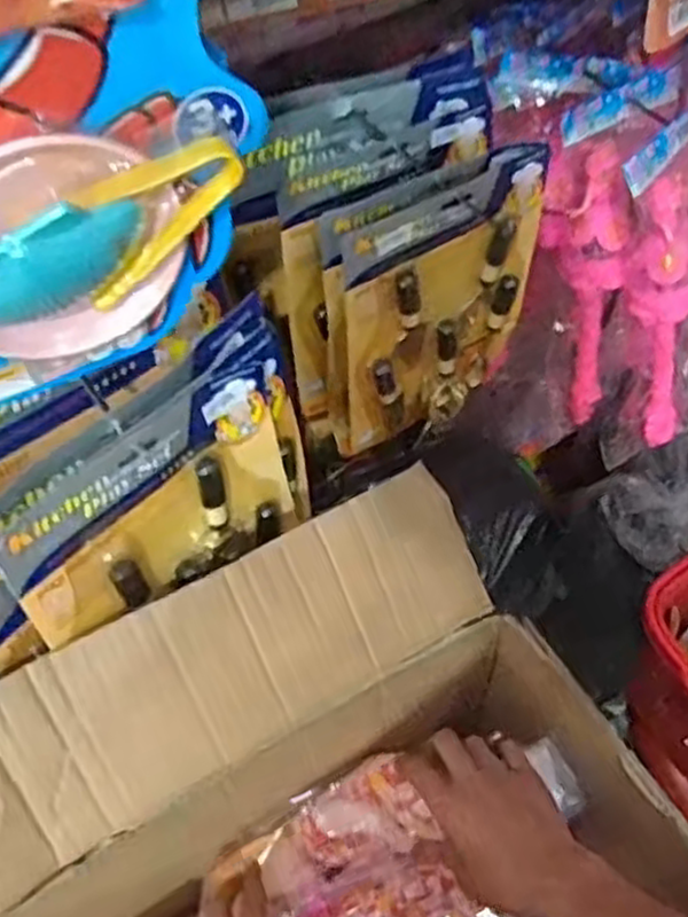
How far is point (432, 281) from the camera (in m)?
0.723
